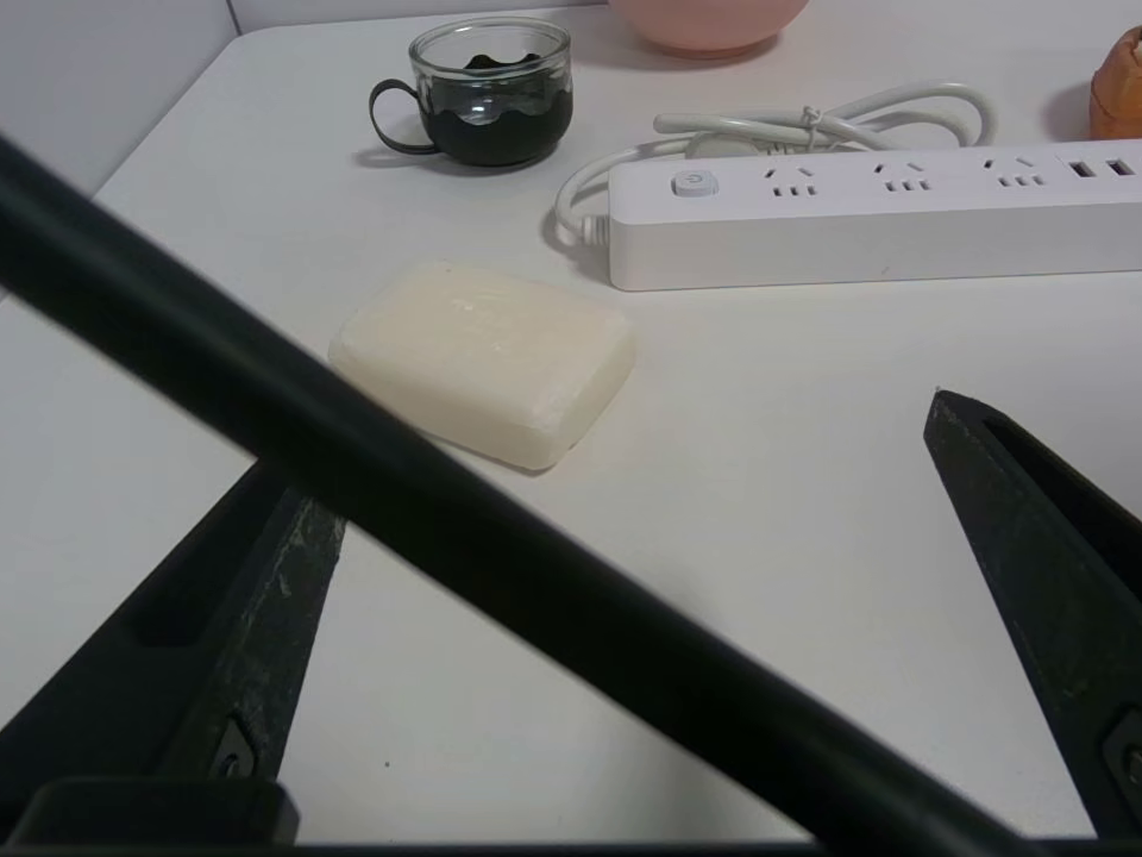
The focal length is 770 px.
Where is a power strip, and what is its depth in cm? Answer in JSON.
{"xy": [1123, 204], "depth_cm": 27.2}
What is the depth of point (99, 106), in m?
0.403
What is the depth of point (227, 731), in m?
0.075
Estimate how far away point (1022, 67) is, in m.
0.432
